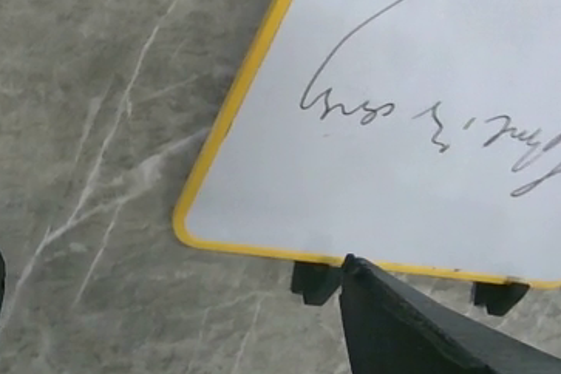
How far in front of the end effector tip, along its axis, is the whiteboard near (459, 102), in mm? 132 mm.
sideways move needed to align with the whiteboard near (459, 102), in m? Probably 0.13 m right.
